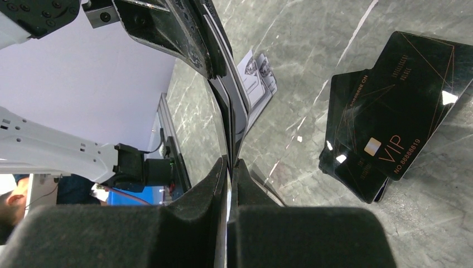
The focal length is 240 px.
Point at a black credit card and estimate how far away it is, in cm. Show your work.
Pixel: (421, 75)
Endpoints: (372, 69), (442, 120)
Apparent size = √((442 − 372)² + (120 − 69)²) = 87 px
True size ≈ 5.6 cm
Depth = focal length × true size ÷ apparent size = 240 × 5.6 ÷ 87 = 15.4 cm
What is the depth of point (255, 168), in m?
0.30
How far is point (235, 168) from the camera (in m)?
0.12
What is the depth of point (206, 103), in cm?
45.2
